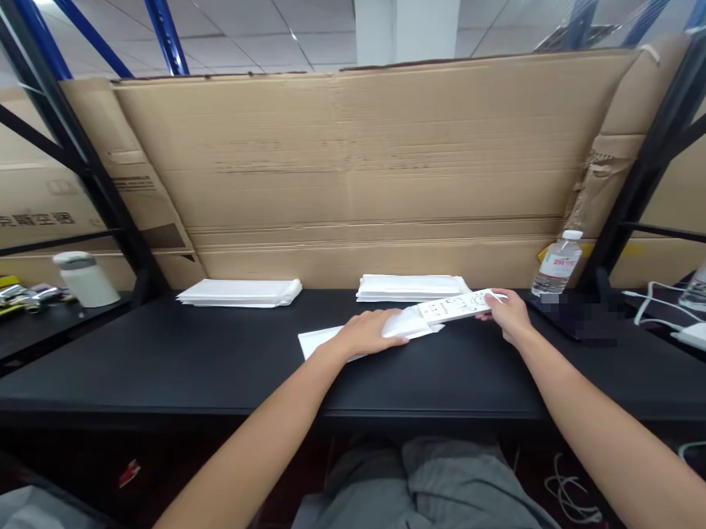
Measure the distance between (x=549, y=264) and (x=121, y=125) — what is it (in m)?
0.95

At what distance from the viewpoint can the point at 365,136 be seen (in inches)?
19.20

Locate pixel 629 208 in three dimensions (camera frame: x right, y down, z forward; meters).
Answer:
(0.601, -0.162, 0.474)

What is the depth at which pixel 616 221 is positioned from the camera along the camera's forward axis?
1.618ft

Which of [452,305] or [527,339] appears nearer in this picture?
[527,339]

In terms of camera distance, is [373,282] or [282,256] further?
[282,256]

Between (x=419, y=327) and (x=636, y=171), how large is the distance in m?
0.60

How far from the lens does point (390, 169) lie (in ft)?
1.71

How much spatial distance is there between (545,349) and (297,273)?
55.9 cm

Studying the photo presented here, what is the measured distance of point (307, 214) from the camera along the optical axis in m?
0.59

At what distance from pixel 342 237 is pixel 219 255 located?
33.2 centimetres

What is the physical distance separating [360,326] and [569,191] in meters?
0.60

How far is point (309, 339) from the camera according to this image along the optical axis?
0.44 metres

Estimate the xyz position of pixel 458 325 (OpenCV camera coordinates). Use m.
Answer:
(0.201, 0.152, 0.445)

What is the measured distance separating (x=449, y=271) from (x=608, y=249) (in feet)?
1.23

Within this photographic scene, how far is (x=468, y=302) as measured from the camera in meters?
0.47

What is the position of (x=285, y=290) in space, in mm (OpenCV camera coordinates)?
(-160, 83, 601)

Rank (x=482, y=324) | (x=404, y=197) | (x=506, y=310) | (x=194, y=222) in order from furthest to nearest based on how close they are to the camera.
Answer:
(x=194, y=222) → (x=404, y=197) → (x=482, y=324) → (x=506, y=310)

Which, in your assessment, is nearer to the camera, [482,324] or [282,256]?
[482,324]

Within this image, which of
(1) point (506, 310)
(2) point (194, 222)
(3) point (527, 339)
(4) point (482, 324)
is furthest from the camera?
(2) point (194, 222)

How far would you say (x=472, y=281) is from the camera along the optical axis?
615mm

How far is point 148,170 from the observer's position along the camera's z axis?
553 mm

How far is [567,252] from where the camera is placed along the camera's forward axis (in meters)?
0.49
